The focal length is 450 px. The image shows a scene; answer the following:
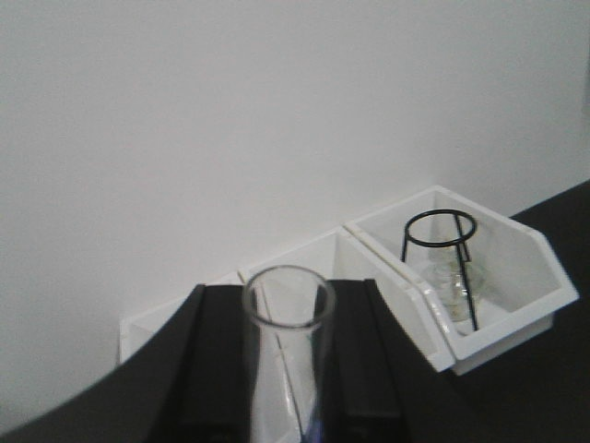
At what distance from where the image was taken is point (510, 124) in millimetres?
689

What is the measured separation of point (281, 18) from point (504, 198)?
0.467 metres

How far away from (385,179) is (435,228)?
0.098m

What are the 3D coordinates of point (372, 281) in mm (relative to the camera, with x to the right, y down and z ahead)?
(23, 20, 115)

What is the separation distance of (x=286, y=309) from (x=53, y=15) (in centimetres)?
45.2

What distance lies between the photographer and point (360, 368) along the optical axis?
0.084 meters

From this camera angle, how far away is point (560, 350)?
50.2 cm

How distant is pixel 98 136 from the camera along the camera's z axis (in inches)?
19.36

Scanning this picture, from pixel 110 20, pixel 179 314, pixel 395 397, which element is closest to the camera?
pixel 395 397

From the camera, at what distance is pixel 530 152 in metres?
0.724

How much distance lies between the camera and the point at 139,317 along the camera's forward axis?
1.875ft

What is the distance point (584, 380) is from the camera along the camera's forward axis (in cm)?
46.3

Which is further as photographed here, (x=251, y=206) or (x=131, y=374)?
(x=251, y=206)

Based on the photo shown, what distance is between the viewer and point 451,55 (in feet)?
2.014

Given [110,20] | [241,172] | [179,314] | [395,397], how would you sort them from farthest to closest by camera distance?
[241,172] > [110,20] > [179,314] > [395,397]

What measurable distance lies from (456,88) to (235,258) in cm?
38.4

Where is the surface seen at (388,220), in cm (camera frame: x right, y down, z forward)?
(15.1, 2.7, 64.5)

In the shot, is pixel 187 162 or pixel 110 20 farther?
pixel 187 162

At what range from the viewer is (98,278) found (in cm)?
54.3

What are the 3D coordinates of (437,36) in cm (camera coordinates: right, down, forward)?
(20.3, -21.5, 59.7)

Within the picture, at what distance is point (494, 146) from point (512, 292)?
0.237 m

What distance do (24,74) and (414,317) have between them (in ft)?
1.519
